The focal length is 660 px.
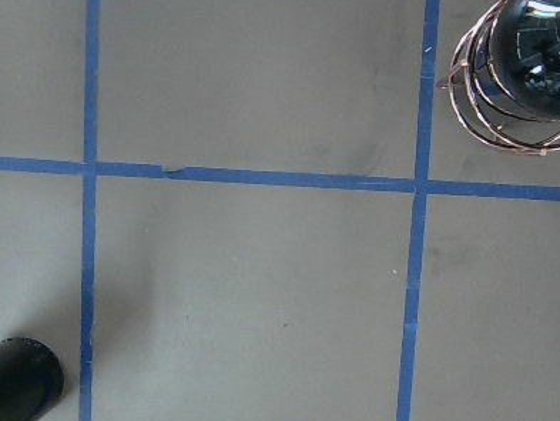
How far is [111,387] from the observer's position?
51.6 centimetres

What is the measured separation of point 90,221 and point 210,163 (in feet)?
0.335

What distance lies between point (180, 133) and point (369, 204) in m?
0.148

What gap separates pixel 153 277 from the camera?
50.3cm

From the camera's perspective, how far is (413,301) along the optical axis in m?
0.480

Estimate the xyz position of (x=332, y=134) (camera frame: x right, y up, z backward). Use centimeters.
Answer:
(3.8, 5.5, -47.6)

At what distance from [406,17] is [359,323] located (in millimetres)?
223

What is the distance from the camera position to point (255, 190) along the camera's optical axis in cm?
48.7

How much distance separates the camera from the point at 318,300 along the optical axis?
489 mm

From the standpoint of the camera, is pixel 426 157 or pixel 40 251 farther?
pixel 40 251

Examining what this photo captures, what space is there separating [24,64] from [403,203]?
297 millimetres

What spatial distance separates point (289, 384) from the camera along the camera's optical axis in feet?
1.633

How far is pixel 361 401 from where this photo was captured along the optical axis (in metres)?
0.492

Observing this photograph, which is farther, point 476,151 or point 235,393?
point 235,393

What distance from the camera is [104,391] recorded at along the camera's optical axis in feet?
1.697

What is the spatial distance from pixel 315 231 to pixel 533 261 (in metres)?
0.159

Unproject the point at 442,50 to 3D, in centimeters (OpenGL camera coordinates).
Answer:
(11.4, 11.3, -46.0)

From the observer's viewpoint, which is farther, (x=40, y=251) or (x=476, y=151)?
(x=40, y=251)

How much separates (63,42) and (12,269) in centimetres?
17.6

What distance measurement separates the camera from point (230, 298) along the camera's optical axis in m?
0.497

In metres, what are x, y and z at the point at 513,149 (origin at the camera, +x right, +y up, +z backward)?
(0.151, 0.040, -0.420)
